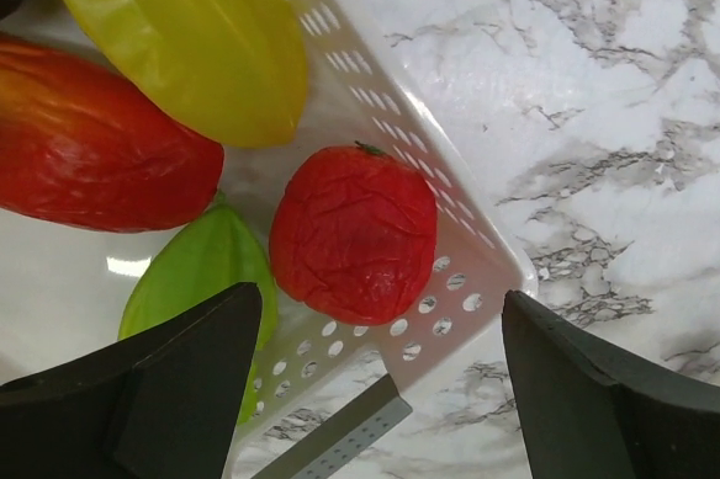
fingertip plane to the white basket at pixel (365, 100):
0.08 m
